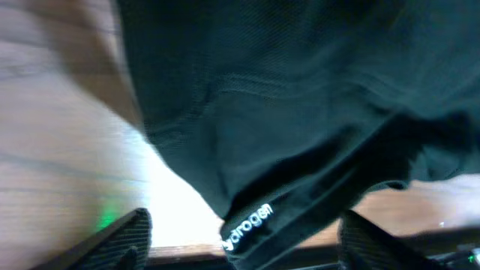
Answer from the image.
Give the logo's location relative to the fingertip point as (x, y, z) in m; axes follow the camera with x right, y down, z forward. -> (0.013, 0.017, 0.059)
